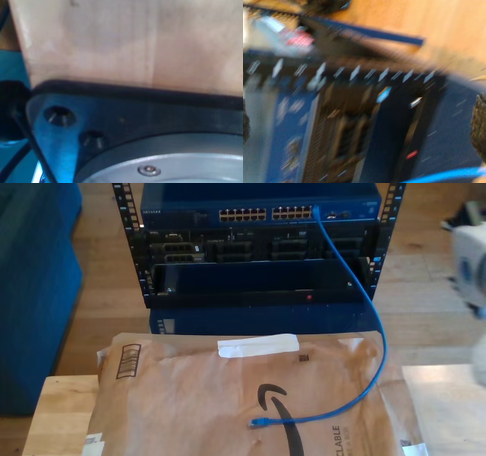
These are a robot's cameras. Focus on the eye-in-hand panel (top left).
In the actual world, pixel column 41, row 72 is how far from the black base plate near column 171, row 114 (millimetres)? A rough figure will do. Reply in plain English.
Answer:
From pixel column 41, row 72 to the black base plate near column 171, row 114 it is 47 mm.
I'm trying to tell which is farther from the camera, pixel column 75, row 47 or pixel column 5, row 104. Reply in plain English.
Answer:
Of the two, pixel column 75, row 47 and pixel column 5, row 104, the farther is pixel column 5, row 104.
Measure the straight-line distance from pixel column 134, row 135 to pixel column 132, row 7. (Unit: millimetres) A rough figure will do. Reply in plain English.
Answer:
As the crow flies, pixel column 134, row 135 to pixel column 132, row 7 is 51 mm.
Need the closer of pixel column 234, row 89 and pixel column 132, row 7 to the camera. Reply in plain English.
Answer:
Measured from the camera, the closer of pixel column 234, row 89 and pixel column 132, row 7 is pixel column 132, row 7.
